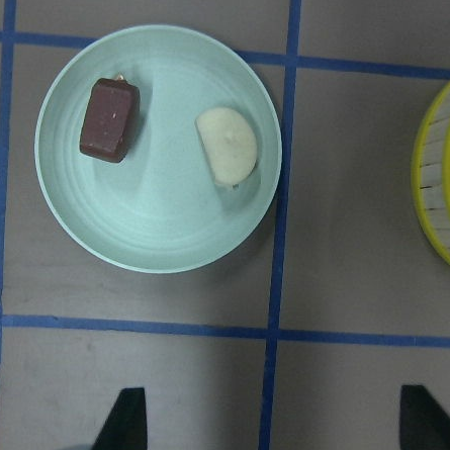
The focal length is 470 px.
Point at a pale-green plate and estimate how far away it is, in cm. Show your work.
Pixel: (152, 212)
Edges: (157, 25), (157, 272)
Size in pixels = 272 - 25 = 247 px
Actual size ~ 20.0 cm
Depth = focal length * actual size / size in pixels = 470 * 20.0 / 247 = 38.1 cm
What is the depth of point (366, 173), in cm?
41.5
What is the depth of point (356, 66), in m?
0.409
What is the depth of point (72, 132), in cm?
39.3
